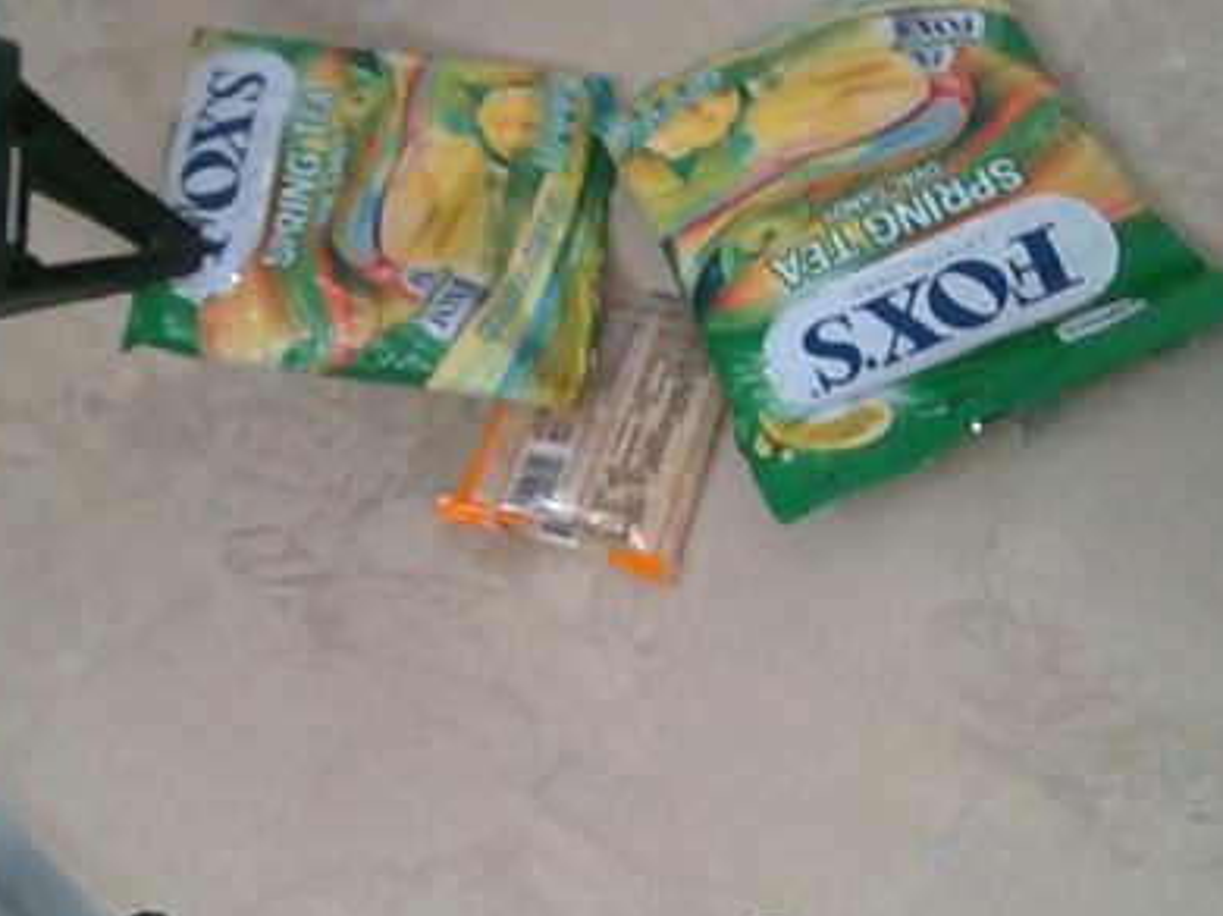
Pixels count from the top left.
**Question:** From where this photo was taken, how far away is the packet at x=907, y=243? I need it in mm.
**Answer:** 350

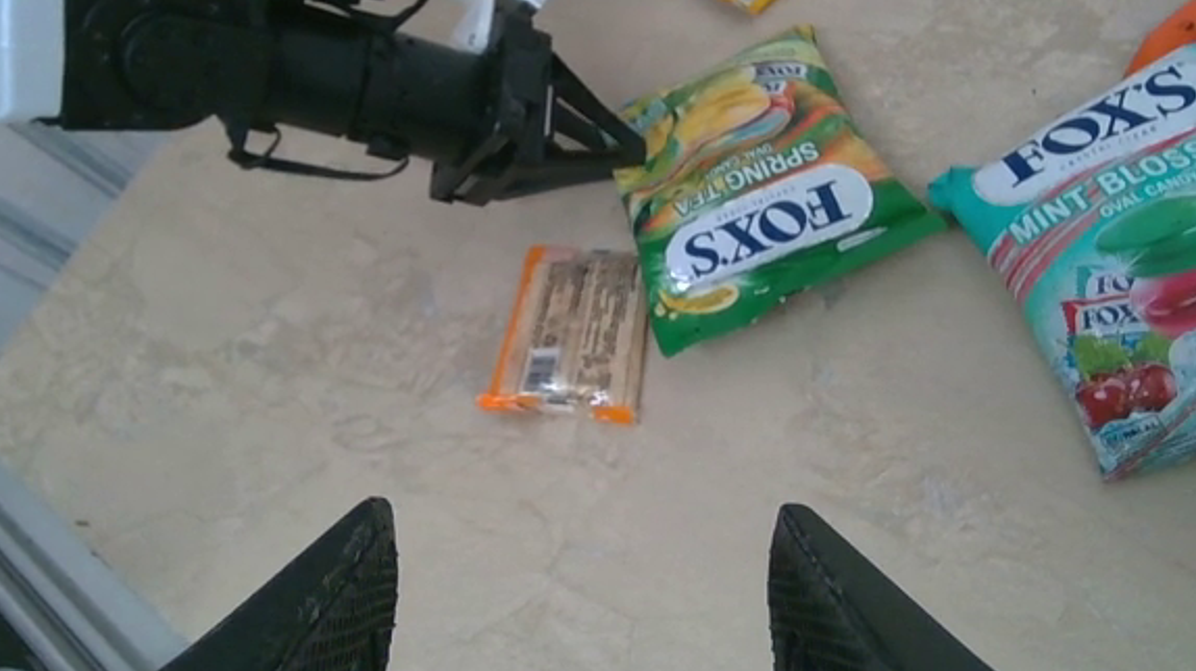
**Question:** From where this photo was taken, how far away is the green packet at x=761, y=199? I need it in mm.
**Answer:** 389

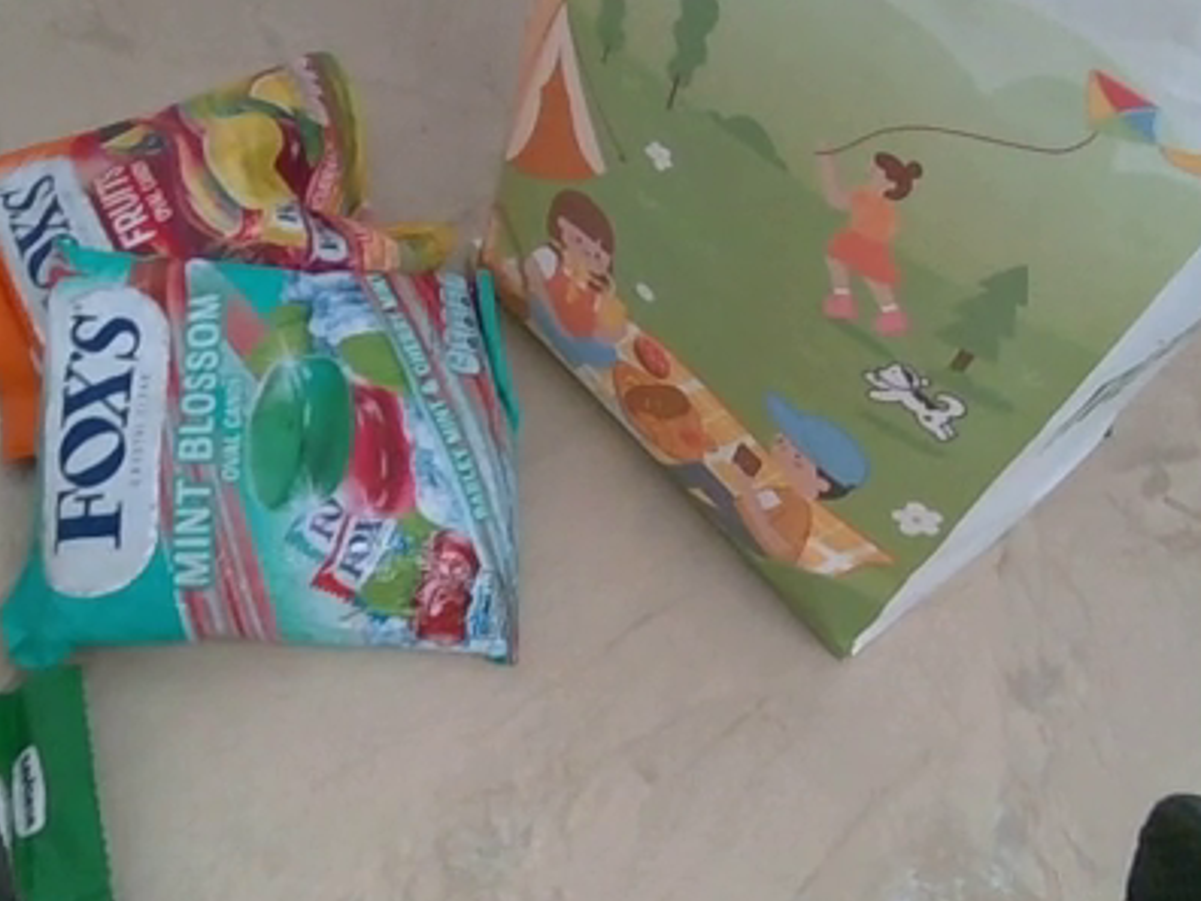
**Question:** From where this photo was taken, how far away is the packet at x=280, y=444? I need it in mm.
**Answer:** 348

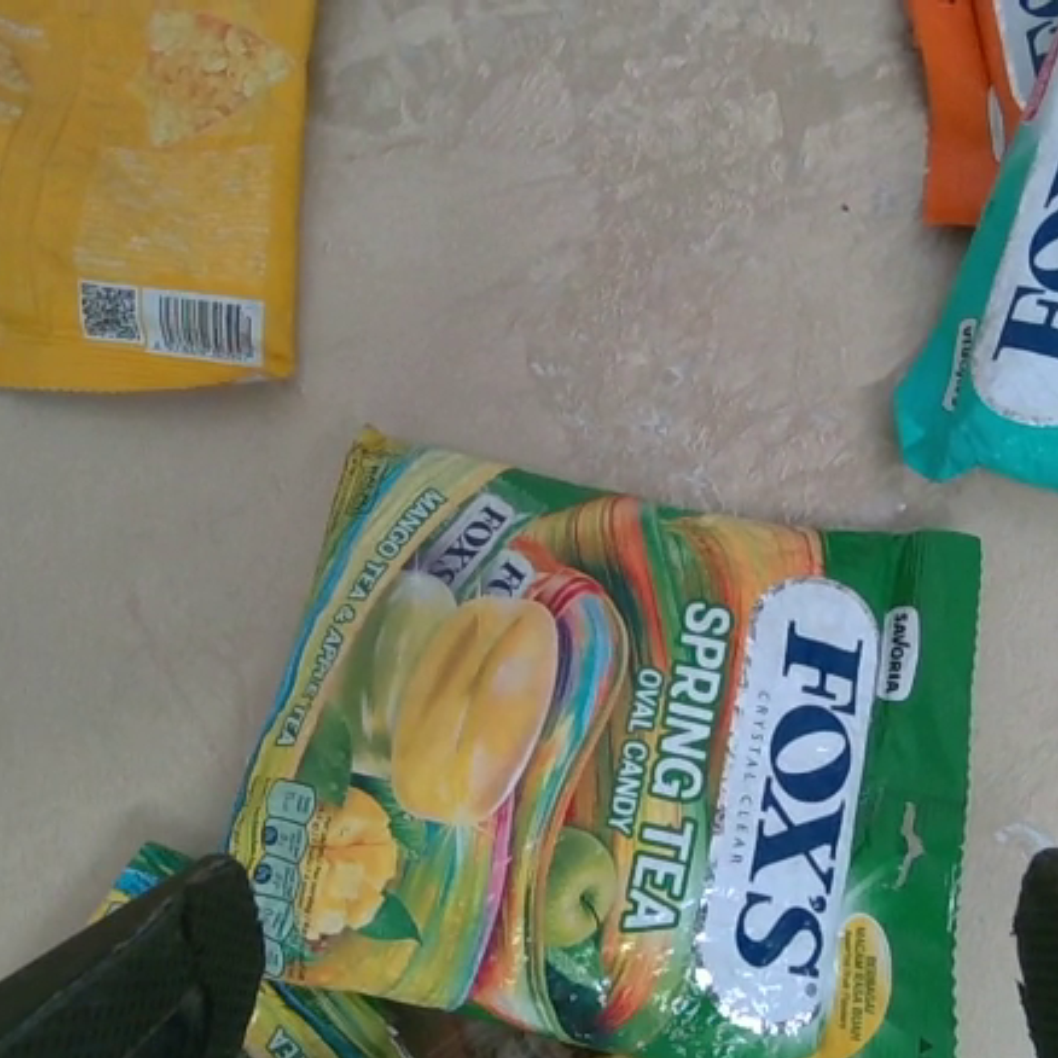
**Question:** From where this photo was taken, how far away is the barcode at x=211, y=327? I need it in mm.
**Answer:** 250

